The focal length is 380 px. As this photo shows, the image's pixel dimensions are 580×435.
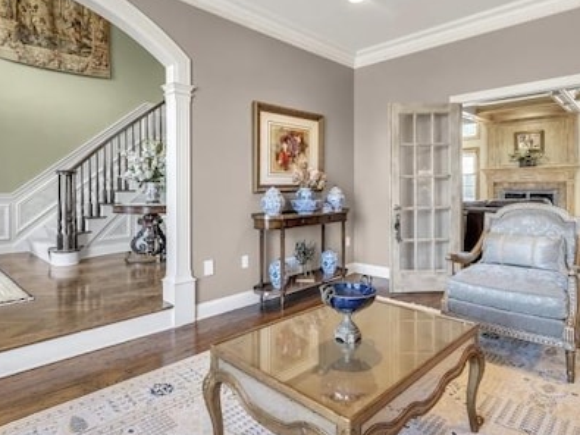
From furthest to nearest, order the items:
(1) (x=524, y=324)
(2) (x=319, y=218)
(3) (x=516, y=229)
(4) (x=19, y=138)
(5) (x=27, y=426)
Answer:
(4) (x=19, y=138), (2) (x=319, y=218), (3) (x=516, y=229), (1) (x=524, y=324), (5) (x=27, y=426)

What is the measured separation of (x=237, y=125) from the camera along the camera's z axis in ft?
11.9

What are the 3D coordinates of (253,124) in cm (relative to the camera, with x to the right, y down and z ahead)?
(-37, -94, 376)

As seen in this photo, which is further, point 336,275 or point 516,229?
point 336,275

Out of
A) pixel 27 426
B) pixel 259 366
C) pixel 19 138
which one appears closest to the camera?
pixel 259 366

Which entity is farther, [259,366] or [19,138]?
[19,138]

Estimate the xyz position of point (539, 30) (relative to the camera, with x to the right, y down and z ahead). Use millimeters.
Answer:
(2373, -1788, 3495)

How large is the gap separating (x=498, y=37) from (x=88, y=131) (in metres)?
6.27

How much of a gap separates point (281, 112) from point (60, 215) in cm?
307

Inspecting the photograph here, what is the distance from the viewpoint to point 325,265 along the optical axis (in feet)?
14.1

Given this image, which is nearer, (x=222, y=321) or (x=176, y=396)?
(x=176, y=396)

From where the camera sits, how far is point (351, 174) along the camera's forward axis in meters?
5.04

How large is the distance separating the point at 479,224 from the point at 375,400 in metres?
4.71

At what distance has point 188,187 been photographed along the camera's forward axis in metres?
3.26

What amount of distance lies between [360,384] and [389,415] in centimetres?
13

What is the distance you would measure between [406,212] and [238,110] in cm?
218

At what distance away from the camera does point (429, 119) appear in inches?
168

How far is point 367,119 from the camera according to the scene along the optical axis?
193 inches

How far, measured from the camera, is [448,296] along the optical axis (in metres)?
2.90

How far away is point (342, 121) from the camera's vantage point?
486 centimetres

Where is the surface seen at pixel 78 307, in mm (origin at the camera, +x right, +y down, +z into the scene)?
(-1723, 722, 3199)

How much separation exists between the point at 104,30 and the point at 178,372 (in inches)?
245

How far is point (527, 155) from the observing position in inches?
337
